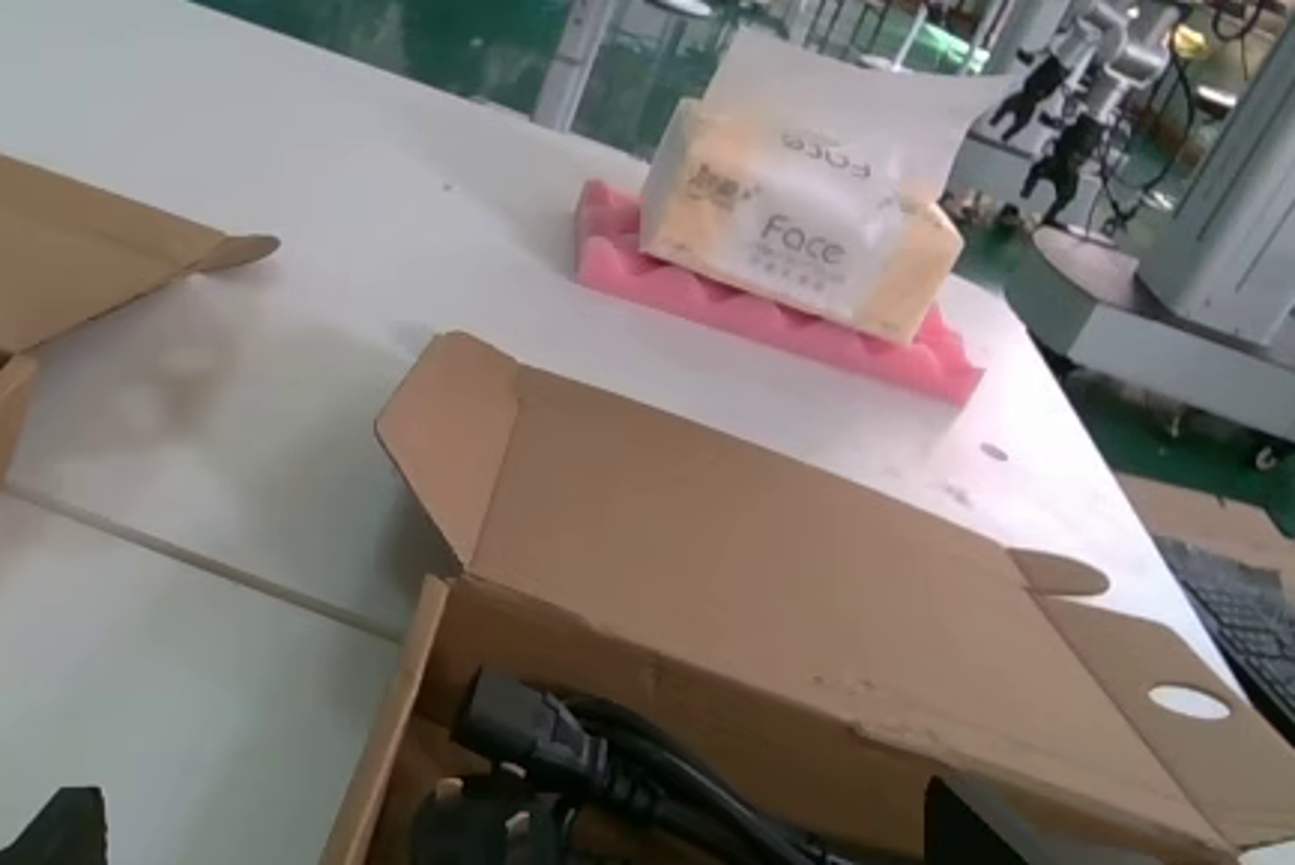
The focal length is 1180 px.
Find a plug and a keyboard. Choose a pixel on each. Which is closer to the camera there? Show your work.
Plug: pixel (485, 836), depth ≈ 27.2 cm
Keyboard: pixel (1269, 648), depth ≈ 124.4 cm
Compare the depths: 27.2 < 124.4
Answer: plug
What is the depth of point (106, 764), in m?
0.301
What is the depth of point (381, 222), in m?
0.645
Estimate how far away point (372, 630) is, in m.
0.370
